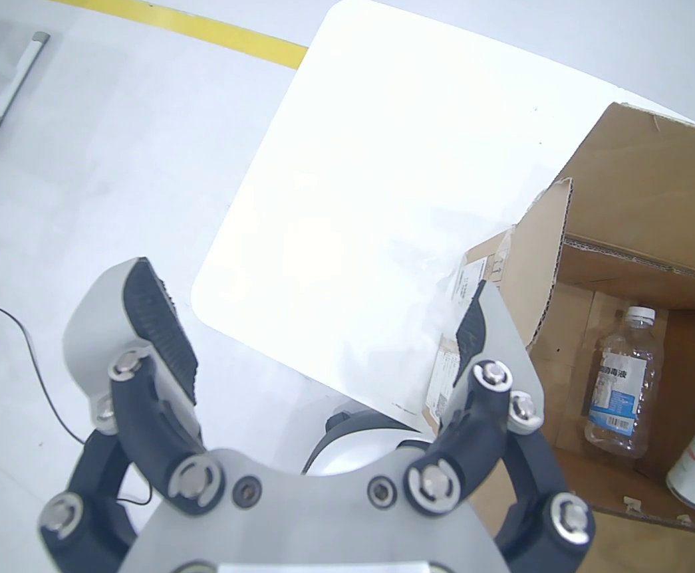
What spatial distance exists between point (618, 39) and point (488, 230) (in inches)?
51.65

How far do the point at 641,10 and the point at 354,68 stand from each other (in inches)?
57.63

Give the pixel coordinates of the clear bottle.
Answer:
(622, 381)

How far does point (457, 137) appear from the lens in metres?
0.477

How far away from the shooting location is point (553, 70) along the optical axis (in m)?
0.477

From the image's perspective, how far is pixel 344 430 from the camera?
2.732 ft

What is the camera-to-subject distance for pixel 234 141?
109.6 centimetres

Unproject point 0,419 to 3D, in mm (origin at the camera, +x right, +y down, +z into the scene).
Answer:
(-1319, 517, 1044)

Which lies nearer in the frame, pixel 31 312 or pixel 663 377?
pixel 663 377

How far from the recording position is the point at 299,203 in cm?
47.4

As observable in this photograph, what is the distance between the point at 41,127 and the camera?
1.101 metres

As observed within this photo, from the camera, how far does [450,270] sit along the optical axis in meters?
0.468

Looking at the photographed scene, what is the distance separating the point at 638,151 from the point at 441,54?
0.372 m

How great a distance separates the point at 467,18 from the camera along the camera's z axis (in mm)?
1107

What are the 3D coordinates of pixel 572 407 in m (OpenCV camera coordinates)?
(0.304, 0.163, 0.449)

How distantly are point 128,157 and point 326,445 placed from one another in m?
1.216

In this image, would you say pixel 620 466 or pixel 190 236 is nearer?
pixel 620 466

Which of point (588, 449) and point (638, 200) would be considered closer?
point (638, 200)
